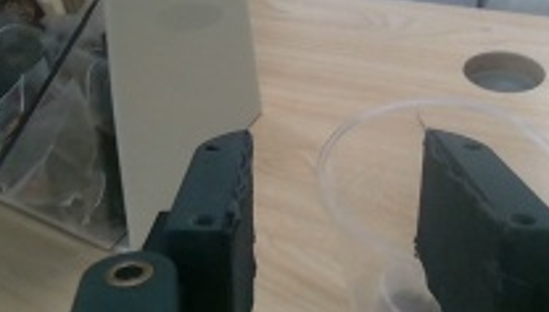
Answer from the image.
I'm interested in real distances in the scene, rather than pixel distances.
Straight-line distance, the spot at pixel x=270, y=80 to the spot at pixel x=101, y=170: 16cm.
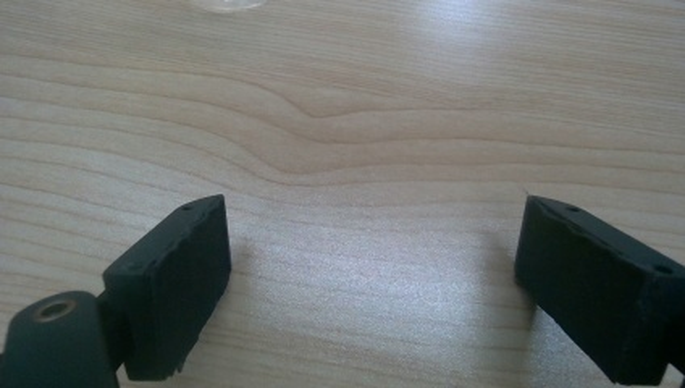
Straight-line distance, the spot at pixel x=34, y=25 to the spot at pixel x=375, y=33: 15cm.
